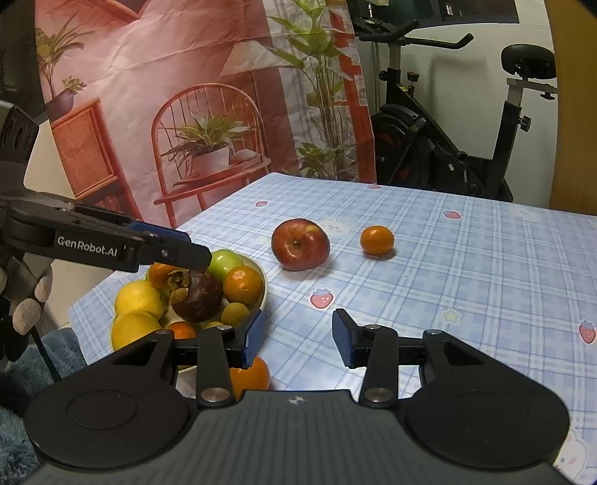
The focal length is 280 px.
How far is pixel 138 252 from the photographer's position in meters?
0.135

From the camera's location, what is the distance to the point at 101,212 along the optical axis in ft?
0.571

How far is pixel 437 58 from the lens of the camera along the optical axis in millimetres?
1003

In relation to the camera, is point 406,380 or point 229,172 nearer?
point 406,380

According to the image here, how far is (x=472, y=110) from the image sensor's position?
0.994m

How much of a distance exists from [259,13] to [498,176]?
3.452ft

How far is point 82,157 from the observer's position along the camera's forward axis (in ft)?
2.271

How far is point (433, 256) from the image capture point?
0.999 ft

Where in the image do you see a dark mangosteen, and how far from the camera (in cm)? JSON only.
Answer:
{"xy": [198, 294], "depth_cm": 25.1}

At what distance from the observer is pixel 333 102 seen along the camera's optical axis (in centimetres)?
103.4

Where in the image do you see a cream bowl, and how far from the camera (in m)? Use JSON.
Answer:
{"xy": [265, 291], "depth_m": 0.271}

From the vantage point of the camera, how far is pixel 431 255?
12.08 inches

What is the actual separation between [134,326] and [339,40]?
1.208m

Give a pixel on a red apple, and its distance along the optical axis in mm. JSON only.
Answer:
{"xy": [300, 244], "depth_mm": 307}

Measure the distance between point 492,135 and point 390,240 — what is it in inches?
44.28

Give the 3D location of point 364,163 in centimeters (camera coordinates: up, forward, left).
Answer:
(37.6, 121.2, -31.1)

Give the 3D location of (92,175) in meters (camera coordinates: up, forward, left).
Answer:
(0.239, 0.734, 0.690)

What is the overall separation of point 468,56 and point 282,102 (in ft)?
2.909

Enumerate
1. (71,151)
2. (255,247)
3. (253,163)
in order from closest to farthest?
(255,247) → (71,151) → (253,163)

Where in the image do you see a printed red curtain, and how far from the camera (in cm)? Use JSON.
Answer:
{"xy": [187, 112], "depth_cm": 81.6}

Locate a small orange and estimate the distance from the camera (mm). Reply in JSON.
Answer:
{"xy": [377, 240], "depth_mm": 315}

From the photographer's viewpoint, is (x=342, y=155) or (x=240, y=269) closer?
(x=240, y=269)
